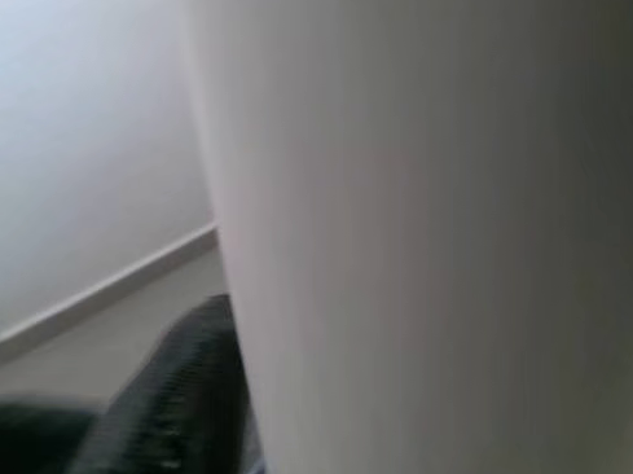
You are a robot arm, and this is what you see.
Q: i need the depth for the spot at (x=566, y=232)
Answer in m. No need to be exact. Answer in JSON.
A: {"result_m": 0.05}
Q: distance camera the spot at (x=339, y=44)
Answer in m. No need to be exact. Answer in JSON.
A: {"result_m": 0.05}
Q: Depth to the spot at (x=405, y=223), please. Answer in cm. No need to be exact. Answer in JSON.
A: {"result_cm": 5}
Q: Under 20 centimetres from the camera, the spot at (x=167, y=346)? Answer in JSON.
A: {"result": true}
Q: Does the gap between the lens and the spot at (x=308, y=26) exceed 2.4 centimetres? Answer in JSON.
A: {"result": true}
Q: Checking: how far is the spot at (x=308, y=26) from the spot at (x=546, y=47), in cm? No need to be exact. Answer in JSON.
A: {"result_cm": 2}
